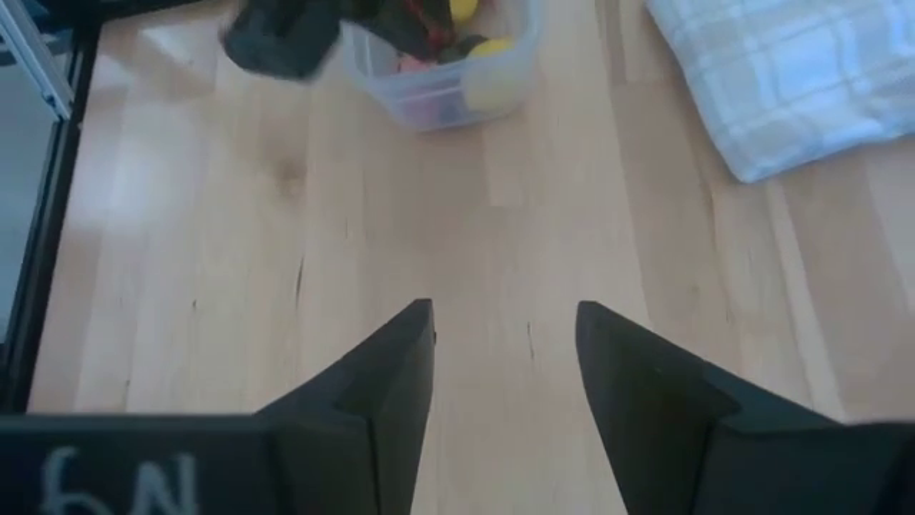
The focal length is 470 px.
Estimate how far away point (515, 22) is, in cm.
36.5
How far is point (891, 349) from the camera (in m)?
0.259
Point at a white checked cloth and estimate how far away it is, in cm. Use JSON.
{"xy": [798, 65], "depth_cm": 27.3}
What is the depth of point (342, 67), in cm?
38.9
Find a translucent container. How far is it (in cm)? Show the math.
Location: (452, 95)
Edges: (357, 84), (536, 50)
Apparent size = √((536 − 357)² + (84 − 50)²) = 182 px
True size ≈ 10.5 cm
Depth = focal length × true size ÷ apparent size = 470 × 10.5 ÷ 182 = 27.1 cm
